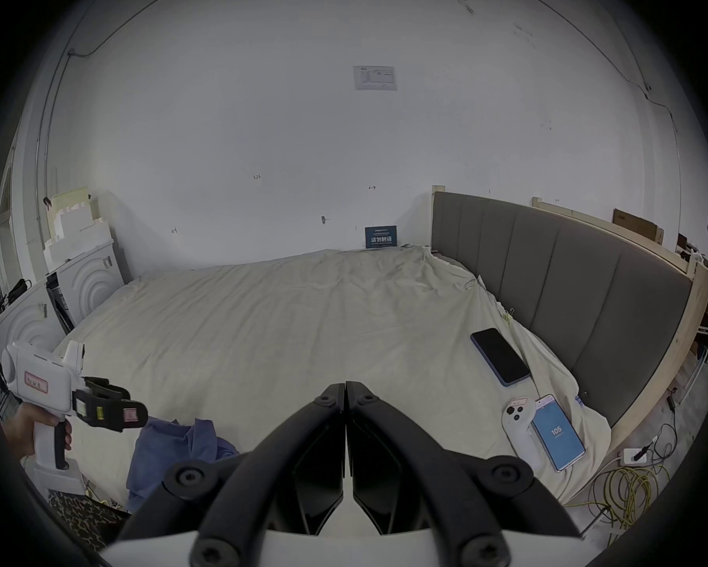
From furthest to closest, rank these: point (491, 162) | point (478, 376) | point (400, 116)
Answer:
point (491, 162) → point (400, 116) → point (478, 376)

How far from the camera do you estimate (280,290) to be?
2.593 ft

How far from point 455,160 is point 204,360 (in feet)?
4.71

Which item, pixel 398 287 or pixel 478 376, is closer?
pixel 478 376

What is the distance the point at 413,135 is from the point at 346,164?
40.0cm

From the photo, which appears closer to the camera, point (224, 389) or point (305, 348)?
point (224, 389)

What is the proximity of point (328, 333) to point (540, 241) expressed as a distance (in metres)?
0.57

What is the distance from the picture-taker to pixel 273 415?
34.2 cm

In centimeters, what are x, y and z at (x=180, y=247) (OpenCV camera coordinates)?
(-112.2, -24.0, 114.5)

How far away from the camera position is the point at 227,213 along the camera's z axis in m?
1.10

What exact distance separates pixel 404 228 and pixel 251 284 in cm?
85.7

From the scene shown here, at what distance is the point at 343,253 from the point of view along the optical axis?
1.13m

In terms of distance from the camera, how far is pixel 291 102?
2.897 ft

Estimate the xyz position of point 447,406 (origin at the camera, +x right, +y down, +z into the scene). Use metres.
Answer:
(0.169, 0.218, 0.336)

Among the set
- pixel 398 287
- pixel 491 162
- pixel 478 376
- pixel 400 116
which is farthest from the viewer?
pixel 491 162

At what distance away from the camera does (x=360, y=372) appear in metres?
0.43

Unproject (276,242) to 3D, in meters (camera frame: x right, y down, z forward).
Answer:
(-0.437, -0.232, 1.199)

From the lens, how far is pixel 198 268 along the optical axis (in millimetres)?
1215

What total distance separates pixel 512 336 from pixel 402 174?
97.0 cm

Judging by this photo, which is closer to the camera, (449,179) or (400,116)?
(400,116)

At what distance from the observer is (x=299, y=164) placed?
40.81 inches

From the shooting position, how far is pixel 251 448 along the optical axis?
0.28 metres

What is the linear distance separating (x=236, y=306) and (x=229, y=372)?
314 mm
